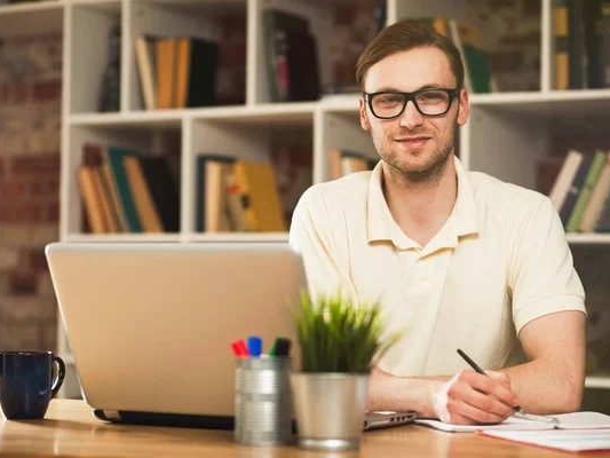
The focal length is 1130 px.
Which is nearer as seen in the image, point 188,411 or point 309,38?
point 188,411

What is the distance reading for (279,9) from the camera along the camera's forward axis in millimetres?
3704

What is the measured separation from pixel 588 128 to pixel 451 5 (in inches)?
23.2

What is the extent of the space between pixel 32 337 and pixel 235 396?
2.97 meters

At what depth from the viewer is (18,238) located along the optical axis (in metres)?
4.45

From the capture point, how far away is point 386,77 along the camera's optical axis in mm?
2380

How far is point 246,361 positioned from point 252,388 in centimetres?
4

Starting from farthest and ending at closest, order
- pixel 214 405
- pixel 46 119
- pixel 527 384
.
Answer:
pixel 46 119 > pixel 527 384 > pixel 214 405

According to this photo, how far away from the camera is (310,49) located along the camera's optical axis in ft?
12.2

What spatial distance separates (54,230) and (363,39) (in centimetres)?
143

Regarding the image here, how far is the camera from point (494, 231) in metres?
2.36

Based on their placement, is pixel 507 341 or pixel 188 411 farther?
pixel 507 341

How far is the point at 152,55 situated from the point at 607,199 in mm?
1586

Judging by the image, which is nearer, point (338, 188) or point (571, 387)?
point (571, 387)

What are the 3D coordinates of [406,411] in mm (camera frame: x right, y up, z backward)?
(167, -299, -1850)

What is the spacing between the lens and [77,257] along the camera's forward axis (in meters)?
1.65

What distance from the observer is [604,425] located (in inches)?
68.7

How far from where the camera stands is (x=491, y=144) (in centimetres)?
344

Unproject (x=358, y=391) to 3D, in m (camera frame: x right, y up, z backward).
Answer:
(0.07, -0.21, -1.46)

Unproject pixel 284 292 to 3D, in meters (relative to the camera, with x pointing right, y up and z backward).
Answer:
(-0.03, -0.09, -1.53)

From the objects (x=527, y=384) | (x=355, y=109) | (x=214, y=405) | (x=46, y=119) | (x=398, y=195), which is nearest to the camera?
(x=214, y=405)

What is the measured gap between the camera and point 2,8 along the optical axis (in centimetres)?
407

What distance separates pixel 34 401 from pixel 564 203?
188 cm
